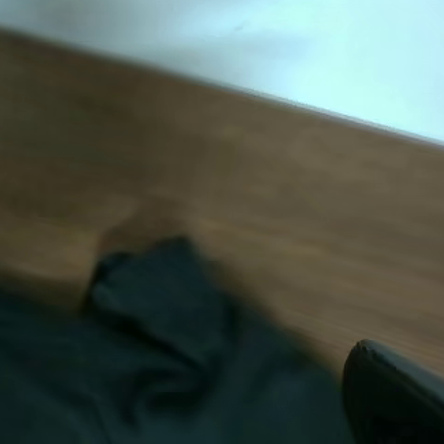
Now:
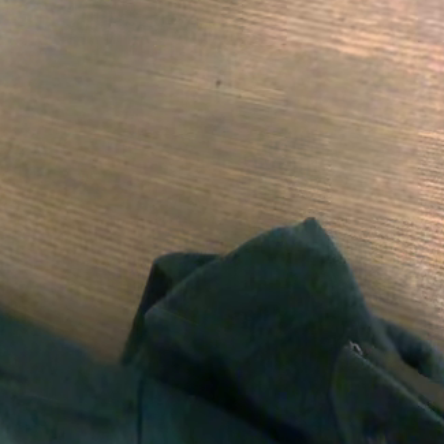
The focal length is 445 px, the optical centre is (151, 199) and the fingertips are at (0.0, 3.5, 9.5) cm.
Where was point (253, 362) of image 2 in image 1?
[154, 315]
